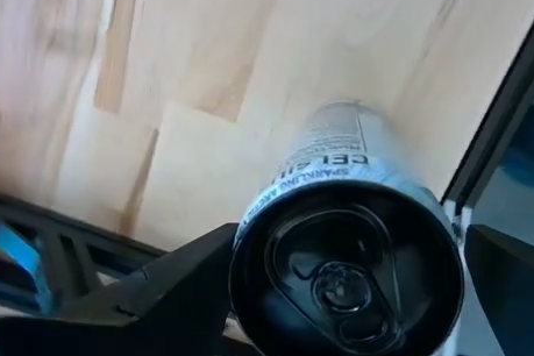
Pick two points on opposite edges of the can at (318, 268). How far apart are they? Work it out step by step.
Real size ≈ 5.9 cm
Opposite edges: (238, 321), (432, 194)
Size in pixels = sqrt((432 - 238)^2 + (321 - 194)^2) = 232 px
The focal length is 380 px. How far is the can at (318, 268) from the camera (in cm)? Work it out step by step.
Depth = focal length * real size / size in pixels = 380 * 5.9 / 232 = 9.7 cm
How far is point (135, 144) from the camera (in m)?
0.240
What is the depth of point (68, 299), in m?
0.201
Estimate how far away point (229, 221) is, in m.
0.255
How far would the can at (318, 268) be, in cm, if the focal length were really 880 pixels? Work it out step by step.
Depth = focal length * real size / size in pixels = 880 * 5.9 / 232 = 22.4 cm
